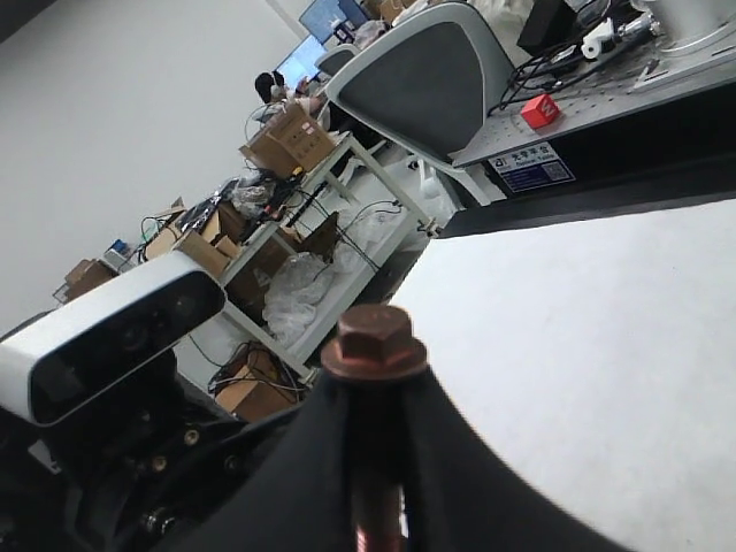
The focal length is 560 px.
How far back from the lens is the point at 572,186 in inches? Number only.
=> 28.5
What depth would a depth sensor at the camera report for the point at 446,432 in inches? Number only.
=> 3.6
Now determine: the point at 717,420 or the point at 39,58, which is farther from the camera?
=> point at 39,58
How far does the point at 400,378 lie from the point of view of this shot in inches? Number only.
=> 4.1
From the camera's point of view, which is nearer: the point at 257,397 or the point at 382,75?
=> point at 382,75
